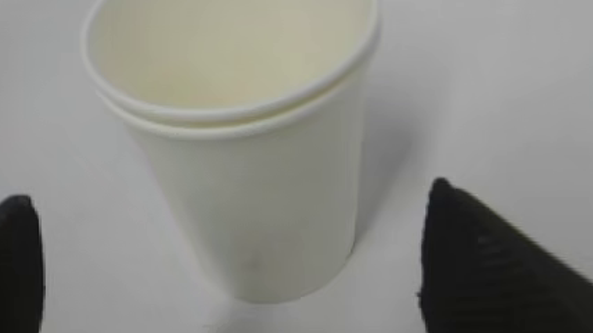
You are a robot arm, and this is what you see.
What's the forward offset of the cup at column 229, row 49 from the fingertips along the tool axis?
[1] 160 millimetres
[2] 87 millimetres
2
